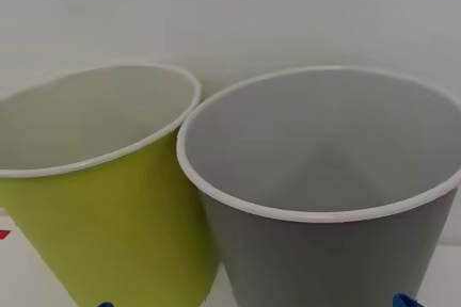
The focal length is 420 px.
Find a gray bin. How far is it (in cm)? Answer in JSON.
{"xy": [326, 241], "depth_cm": 23.2}
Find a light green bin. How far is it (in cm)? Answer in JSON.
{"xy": [100, 221], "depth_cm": 32.4}
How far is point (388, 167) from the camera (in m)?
0.382
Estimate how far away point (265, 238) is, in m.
0.244
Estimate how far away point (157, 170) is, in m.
0.323
